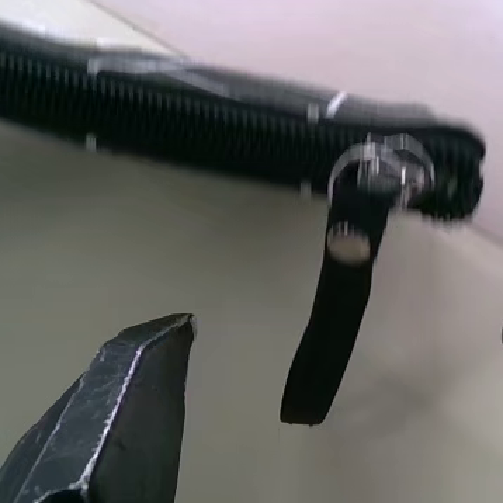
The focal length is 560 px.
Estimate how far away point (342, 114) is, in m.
0.125
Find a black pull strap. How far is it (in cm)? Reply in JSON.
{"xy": [357, 219], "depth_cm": 9.9}
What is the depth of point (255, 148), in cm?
12.8
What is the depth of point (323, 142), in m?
0.123
